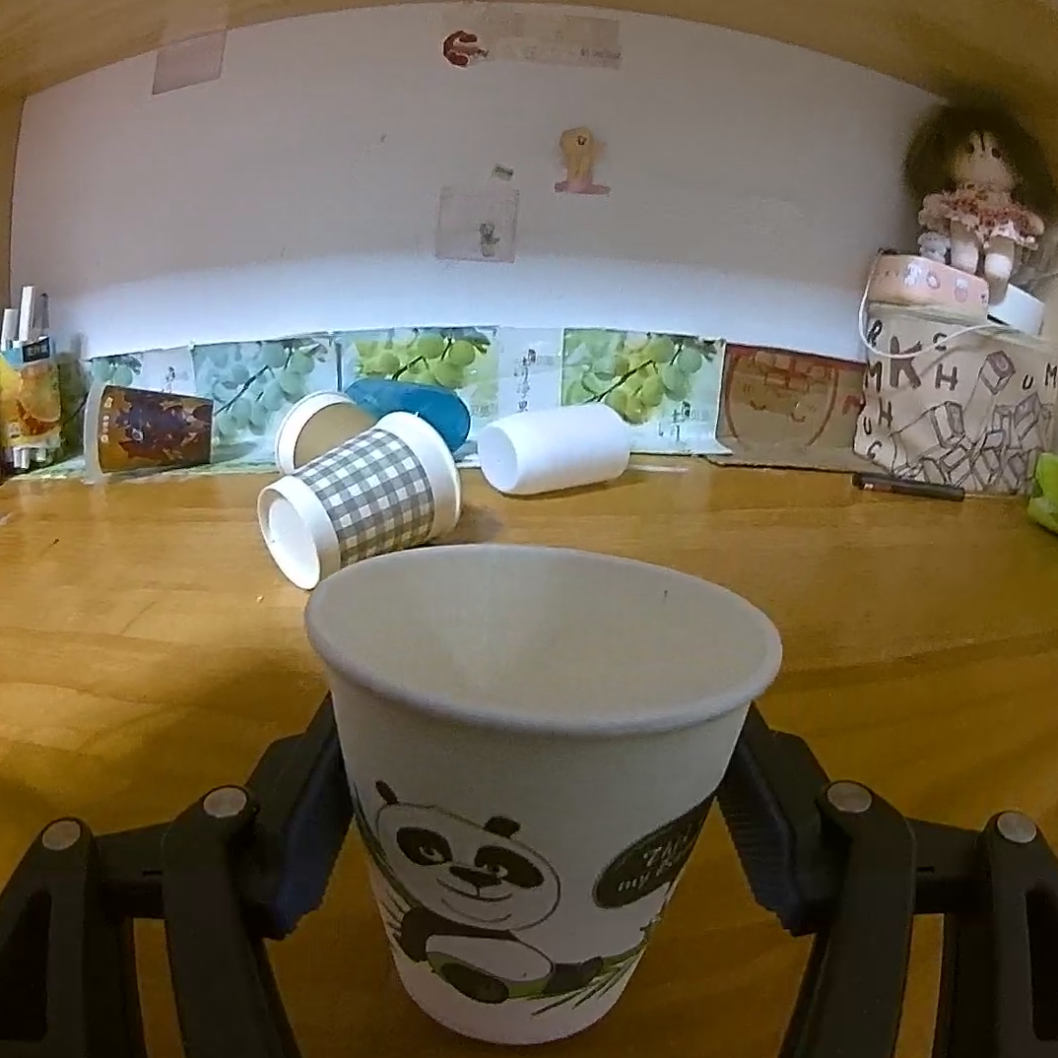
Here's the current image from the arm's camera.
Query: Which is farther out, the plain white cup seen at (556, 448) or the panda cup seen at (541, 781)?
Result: The plain white cup
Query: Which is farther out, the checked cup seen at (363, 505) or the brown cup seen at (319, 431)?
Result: The brown cup
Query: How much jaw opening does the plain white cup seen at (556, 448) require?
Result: 5.6 cm
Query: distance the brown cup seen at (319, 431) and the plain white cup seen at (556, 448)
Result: 15.4 cm
